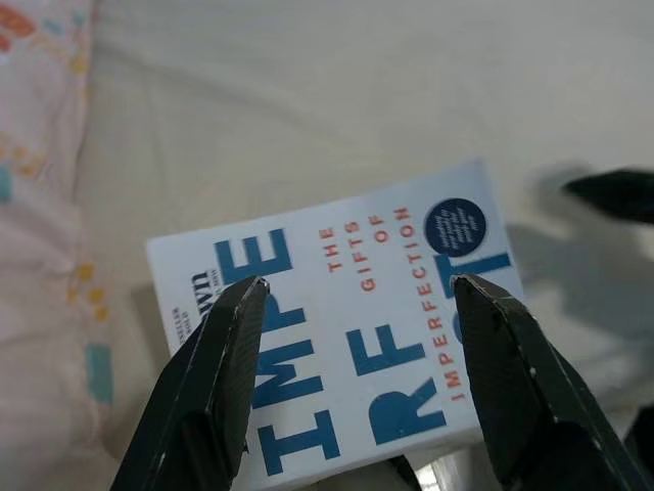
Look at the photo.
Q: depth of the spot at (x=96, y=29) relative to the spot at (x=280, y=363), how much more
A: 22.4cm.
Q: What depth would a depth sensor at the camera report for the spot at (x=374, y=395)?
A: 23.5cm.
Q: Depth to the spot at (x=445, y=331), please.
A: 24.7cm.
